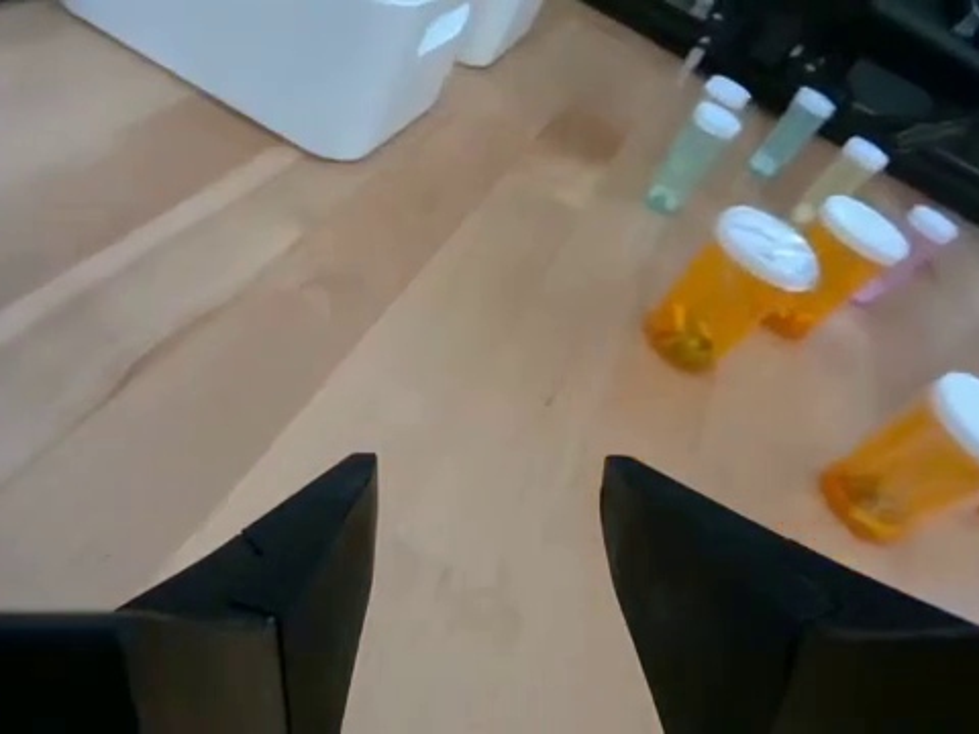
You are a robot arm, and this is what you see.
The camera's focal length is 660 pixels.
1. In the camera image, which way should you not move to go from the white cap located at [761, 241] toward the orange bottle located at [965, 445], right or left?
Left
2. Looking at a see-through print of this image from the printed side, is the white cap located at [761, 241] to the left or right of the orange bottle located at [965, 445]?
Left
